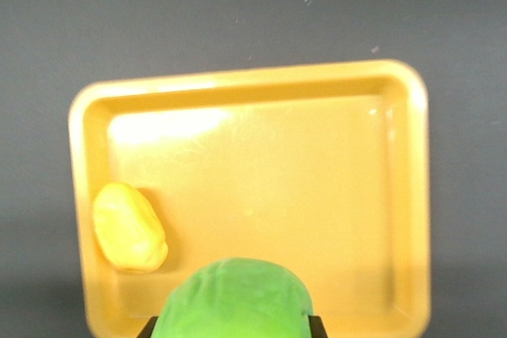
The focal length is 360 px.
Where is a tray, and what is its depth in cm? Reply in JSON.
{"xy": [292, 167], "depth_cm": 35.5}
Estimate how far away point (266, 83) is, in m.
0.33
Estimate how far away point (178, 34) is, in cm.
35.5
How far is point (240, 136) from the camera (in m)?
0.36
